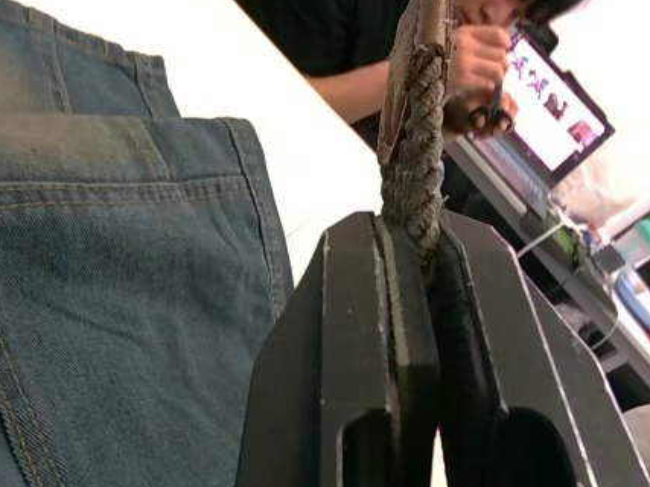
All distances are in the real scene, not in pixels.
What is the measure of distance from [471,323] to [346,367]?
0.01 metres

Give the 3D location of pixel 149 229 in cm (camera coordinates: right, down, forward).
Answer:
(-7.1, -0.6, 24.8)

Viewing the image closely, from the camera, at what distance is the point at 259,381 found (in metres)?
0.06

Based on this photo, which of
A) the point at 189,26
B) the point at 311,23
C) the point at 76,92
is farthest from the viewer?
the point at 311,23

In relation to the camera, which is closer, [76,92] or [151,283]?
[151,283]

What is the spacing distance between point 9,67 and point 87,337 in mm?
166

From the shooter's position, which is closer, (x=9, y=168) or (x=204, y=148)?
(x=9, y=168)

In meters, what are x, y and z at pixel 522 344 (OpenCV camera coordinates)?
(0.021, 0.011, 0.062)

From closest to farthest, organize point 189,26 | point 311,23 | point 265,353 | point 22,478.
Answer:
1. point 265,353
2. point 22,478
3. point 189,26
4. point 311,23

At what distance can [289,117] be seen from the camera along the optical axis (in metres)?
0.54

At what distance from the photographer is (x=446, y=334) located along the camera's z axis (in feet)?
0.22

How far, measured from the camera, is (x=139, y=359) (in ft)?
0.77

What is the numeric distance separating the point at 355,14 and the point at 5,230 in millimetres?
804

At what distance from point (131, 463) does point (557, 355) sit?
18.8 centimetres

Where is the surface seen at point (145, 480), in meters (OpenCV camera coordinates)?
(-0.063, 0.082, 0.214)

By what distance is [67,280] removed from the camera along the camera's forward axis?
0.724ft

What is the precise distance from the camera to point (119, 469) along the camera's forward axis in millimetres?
209

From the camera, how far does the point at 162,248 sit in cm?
25.1

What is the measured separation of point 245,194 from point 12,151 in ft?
0.39

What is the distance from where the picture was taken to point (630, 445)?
5.8 centimetres

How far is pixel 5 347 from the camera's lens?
0.645 ft

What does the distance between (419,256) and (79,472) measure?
0.17 m

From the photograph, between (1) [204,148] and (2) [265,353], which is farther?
(1) [204,148]
